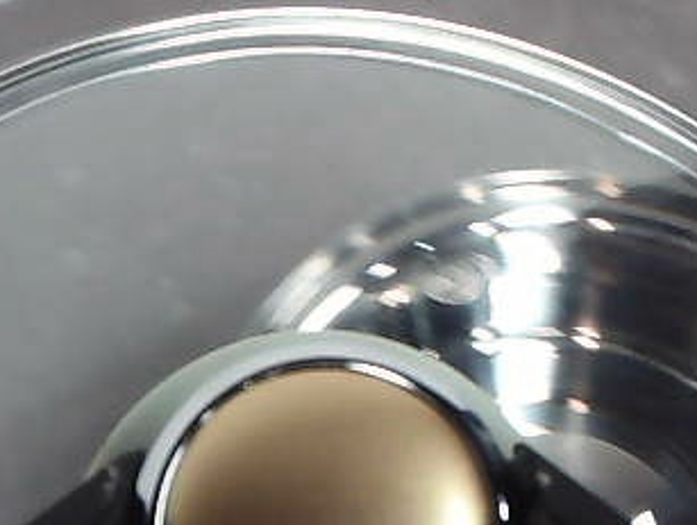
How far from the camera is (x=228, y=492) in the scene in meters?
0.110

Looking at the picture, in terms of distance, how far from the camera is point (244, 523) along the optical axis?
0.109 m

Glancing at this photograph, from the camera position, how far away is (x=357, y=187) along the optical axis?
1.923 ft

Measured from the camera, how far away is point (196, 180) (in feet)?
1.994

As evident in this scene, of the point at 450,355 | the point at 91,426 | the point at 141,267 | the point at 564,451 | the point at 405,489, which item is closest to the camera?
the point at 405,489

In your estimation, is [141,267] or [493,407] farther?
[141,267]

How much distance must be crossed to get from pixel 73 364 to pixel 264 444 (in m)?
0.446

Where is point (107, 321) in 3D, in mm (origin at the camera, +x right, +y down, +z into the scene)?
(-129, 32, 550)

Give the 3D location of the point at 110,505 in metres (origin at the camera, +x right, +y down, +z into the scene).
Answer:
(-0.026, 0.026, 0.111)

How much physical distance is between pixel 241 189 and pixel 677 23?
29.9 centimetres

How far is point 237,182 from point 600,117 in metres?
0.423

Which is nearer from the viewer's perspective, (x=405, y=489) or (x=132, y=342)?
(x=405, y=489)

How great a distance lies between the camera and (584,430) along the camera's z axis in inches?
15.82

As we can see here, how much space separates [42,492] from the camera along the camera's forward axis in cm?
49.8

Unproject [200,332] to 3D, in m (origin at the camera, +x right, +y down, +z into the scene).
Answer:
(-0.077, 0.037, 0.537)

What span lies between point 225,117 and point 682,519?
374 millimetres

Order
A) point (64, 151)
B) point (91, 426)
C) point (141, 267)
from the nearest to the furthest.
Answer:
1. point (91, 426)
2. point (141, 267)
3. point (64, 151)

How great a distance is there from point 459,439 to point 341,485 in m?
0.014

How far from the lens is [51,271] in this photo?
576mm

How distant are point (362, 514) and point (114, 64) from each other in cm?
11.0

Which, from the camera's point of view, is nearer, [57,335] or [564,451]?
[564,451]

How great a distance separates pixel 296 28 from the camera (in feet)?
0.608

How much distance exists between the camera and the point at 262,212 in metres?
0.583
